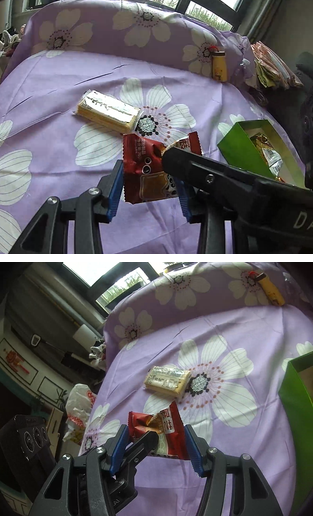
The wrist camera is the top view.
Input: How far off is the red snack packet at [149, 169] from whoever took this picture?
[1] 4.3 in
[2] 14.9 in
[3] 8.0 in
Output: 1
Input: How far off is the yellow bottle at [219, 66] from whoever took this picture?
[1] 13.7 in
[2] 21.8 in
[3] 8.6 in
[4] 5.4 in
Output: 2
Input: How far off is the spot at [47, 92] from whoever took this picture?
[1] 8.2 in
[2] 14.5 in
Output: 1
Input: How far off is the purple flowered cloth at [45, 115] from whoever took this picture?
[1] 15.6 in
[2] 7.1 in
[3] 10.5 in
Output: 2
Input: How far off is the green open box at [252, 148] from whoever took this picture?
[1] 14.0 in
[2] 8.2 in
Output: 2
Input: How far off is the pale yellow biscuit pack at [109, 112] from whoever took this picture?
[1] 35.9 in
[2] 8.8 in
[3] 17.8 in
Output: 2
Input: Camera-to-wrapped snack at [266, 151] range?
[1] 17.7 in
[2] 9.4 in
Output: 2
Input: Tell me which of the spot at [216, 55] and the spot at [214, 108] is more distant from the lens.
[1] the spot at [216, 55]
[2] the spot at [214, 108]
Output: 1
